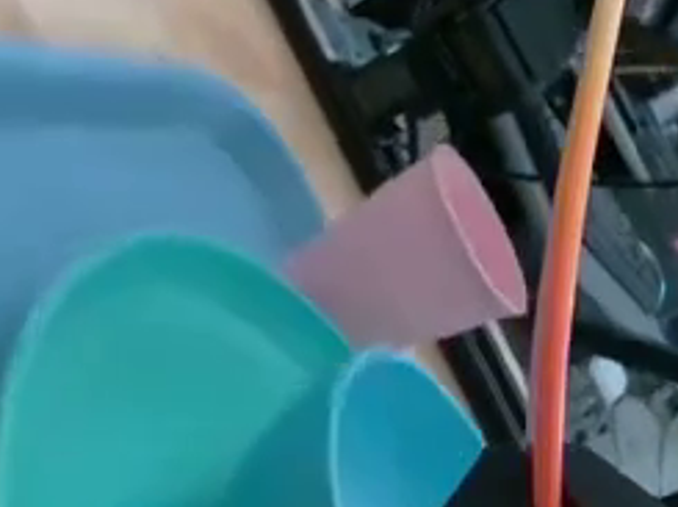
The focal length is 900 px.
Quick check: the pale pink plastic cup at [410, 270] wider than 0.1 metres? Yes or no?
no
